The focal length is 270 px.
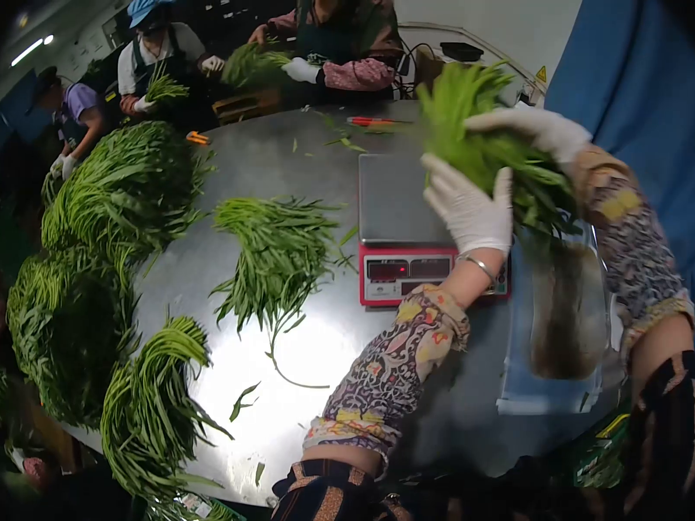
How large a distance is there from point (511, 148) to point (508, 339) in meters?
0.373

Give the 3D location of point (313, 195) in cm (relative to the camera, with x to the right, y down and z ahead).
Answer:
(-8.2, -15.6, 62.7)

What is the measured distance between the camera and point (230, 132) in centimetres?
79.3

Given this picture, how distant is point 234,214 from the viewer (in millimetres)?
543

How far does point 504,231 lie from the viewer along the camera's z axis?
10.16 inches

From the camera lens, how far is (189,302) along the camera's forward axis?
0.520 metres

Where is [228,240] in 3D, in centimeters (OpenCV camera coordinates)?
(-28.2, -4.9, 58.7)

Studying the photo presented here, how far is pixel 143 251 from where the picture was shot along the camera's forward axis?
0.587 metres

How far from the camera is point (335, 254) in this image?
55.9cm

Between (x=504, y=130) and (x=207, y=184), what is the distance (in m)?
0.741

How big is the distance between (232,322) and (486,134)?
531mm

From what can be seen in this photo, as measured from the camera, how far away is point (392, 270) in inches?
18.04

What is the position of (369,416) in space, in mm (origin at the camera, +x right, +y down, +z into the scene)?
(20, 141, 211)

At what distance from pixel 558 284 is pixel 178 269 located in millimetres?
916

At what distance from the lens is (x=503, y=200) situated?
0.852ft

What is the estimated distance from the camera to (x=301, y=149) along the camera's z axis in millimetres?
717

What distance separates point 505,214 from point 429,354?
175 millimetres

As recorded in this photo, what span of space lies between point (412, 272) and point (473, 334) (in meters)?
0.172
